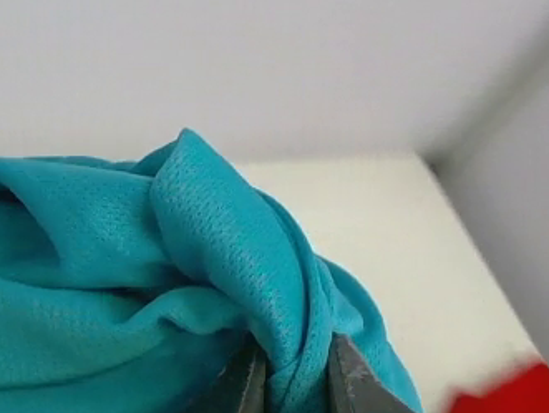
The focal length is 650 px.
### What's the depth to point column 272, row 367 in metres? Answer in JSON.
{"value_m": 0.11}

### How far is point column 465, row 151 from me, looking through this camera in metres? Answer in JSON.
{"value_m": 1.05}

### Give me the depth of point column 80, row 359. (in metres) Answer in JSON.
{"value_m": 0.12}

